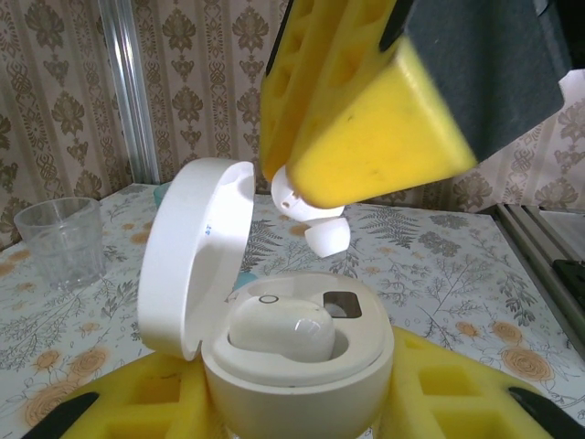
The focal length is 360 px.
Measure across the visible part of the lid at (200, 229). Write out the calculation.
Real size ≈ 3.7 cm
Endpoints: (166, 353), (220, 159)
Apparent size = √((220 − 166)² + (353 − 159)²) = 201 px
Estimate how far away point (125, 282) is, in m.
0.43
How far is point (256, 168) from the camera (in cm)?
74.3
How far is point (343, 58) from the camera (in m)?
0.08
